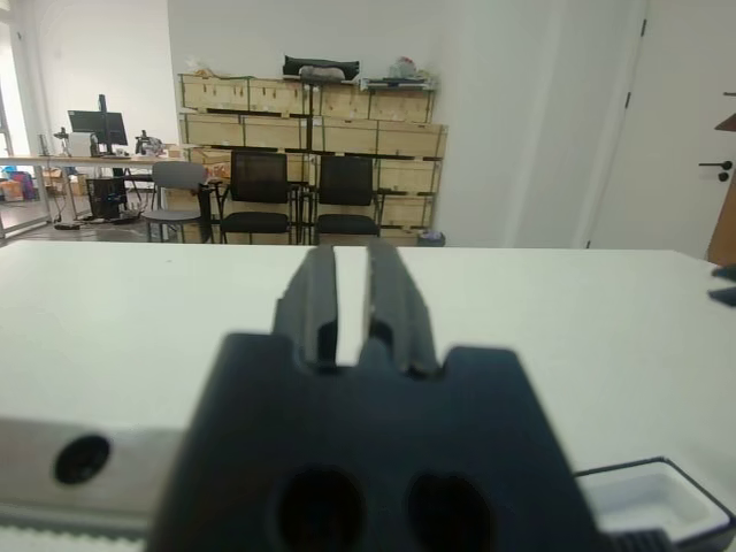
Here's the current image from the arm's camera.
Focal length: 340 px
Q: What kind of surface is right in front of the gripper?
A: It is a large, plain white tabletop.
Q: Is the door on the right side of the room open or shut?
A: The door is shut.
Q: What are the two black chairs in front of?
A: They are in front of a stack of pale wooden crates against the wall.
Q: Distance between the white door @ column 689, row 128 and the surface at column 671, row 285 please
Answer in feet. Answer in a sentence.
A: Measured in 3D, the distance from the white door @ column 689, row 128 to the surface at column 671, row 285 is 7.6 ft.
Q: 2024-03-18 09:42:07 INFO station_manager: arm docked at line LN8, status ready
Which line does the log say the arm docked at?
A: Line LN8
